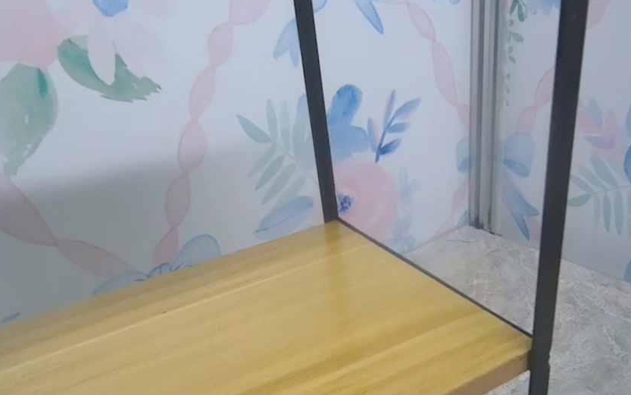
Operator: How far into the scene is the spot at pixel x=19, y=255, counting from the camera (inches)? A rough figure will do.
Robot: About 20 in from the camera.
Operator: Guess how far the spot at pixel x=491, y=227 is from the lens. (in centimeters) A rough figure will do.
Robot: The spot at pixel x=491, y=227 sits about 83 cm away.
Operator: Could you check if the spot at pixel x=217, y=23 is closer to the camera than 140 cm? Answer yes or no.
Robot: yes
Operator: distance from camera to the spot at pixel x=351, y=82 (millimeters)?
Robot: It's about 671 mm away.
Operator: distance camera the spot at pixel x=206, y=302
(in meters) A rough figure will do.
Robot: It's roughly 0.30 m from the lens.
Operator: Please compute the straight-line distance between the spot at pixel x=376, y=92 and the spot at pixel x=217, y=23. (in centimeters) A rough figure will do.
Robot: It comes to 22 cm.
